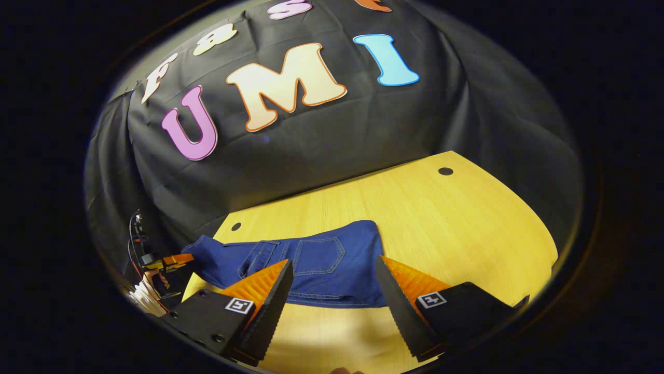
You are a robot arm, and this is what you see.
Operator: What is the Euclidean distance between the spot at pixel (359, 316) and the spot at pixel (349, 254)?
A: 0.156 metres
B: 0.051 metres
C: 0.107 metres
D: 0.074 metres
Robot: A
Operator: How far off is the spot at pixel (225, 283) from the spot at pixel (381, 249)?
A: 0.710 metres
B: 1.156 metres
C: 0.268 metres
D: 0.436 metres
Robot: D
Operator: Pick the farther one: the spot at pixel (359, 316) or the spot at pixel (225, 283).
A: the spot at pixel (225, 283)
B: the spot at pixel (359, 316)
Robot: A
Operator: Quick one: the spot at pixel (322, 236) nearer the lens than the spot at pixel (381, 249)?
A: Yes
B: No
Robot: B
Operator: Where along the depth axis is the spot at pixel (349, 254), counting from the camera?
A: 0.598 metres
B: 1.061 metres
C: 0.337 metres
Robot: C
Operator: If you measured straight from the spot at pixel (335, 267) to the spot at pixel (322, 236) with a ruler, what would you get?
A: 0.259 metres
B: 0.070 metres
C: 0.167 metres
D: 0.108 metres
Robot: D
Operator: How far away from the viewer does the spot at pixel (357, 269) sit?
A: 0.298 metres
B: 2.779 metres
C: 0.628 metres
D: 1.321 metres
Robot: A
